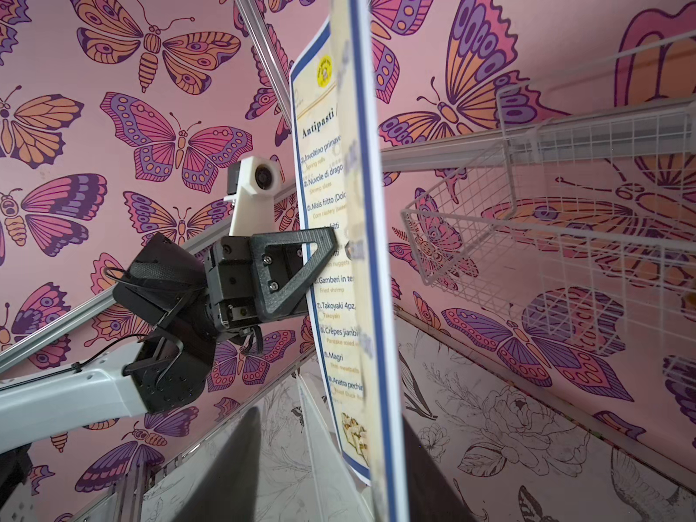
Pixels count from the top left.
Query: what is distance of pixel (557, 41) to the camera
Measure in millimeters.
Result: 283 mm
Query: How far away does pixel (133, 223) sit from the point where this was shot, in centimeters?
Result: 59.8 cm
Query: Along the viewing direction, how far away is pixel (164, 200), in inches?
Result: 24.4 in
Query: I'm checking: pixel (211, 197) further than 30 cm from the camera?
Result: yep
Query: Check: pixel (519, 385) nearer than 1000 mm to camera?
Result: yep
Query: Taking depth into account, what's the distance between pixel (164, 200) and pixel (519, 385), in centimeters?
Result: 79.1 cm
